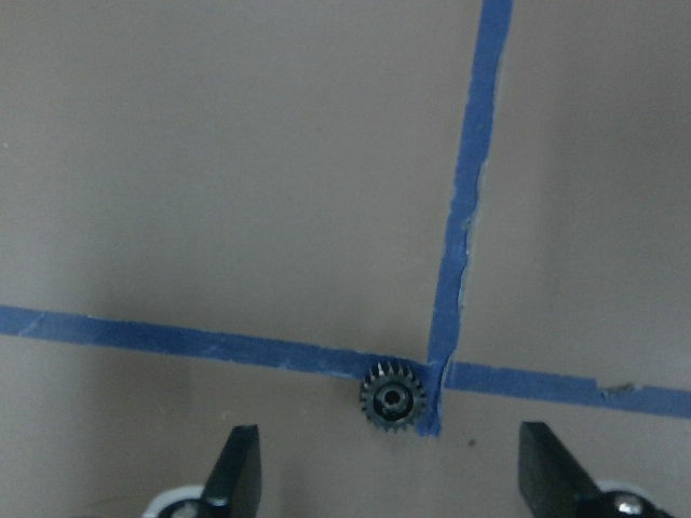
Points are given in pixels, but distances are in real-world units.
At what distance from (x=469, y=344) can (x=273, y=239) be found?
7.5 centimetres

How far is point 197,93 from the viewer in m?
0.161

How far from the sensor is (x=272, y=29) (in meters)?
0.159

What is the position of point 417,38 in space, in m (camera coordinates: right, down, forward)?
(0.020, -0.069, 0.159)

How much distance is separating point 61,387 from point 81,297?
0.033 metres

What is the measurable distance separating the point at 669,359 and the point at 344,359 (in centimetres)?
11.2

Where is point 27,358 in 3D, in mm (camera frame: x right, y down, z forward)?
(-112, 35, 172)

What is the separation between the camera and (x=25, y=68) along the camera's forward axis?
160 mm

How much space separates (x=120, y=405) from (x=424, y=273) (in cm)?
11.4

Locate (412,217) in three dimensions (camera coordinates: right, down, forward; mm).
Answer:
(19, -13, 167)

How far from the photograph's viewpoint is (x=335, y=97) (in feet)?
0.530

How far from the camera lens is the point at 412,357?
173 millimetres

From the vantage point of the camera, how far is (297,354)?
6.80 inches

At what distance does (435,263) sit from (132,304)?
0.338ft

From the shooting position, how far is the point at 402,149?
16.4 cm

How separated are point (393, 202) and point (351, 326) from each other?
4.4 centimetres

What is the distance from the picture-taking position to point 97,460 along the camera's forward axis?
0.580 ft

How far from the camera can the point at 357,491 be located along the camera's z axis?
0.588 feet
